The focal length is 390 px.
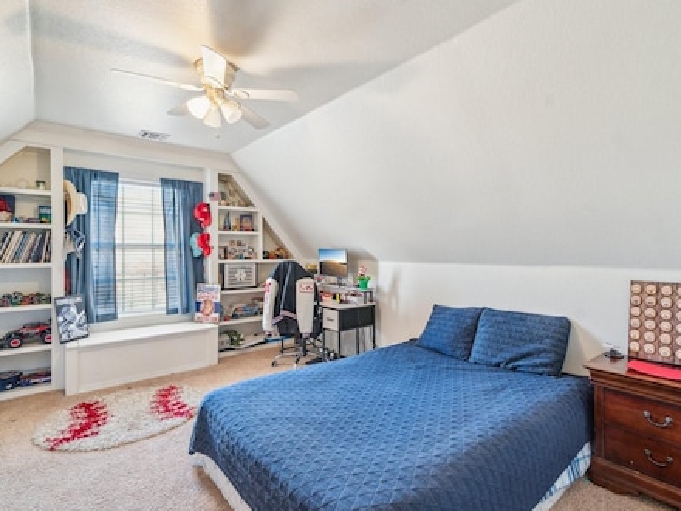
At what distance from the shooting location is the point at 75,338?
3872 mm

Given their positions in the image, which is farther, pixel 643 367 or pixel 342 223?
pixel 342 223

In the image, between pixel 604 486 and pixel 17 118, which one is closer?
pixel 604 486

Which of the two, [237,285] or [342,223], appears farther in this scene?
[237,285]

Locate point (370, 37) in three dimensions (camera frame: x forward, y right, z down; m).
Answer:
(1.96, 0.17, -1.14)

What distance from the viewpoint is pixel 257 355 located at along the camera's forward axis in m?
4.95

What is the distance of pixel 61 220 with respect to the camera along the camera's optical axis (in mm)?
3878

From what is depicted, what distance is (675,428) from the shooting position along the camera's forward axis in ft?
6.08

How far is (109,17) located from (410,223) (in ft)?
8.14

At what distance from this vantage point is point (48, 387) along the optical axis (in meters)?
3.91

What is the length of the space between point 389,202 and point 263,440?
2162mm

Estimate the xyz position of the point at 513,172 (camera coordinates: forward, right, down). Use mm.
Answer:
(2378, 1129, -540)

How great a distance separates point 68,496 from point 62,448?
2.01 feet

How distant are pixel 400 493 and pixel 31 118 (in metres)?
4.06

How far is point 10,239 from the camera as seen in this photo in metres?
3.74

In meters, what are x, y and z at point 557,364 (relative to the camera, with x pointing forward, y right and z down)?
(2.55, 1.51, 0.74)

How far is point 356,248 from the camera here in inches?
177

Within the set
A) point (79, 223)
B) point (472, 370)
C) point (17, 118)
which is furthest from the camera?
point (79, 223)

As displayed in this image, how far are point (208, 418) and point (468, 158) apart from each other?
7.41 ft

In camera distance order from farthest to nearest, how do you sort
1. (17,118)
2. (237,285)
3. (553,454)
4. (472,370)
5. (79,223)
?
(237,285)
(79,223)
(17,118)
(472,370)
(553,454)

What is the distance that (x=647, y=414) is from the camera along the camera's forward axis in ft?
6.39

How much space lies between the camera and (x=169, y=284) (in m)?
4.73

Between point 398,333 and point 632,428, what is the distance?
2.38 metres
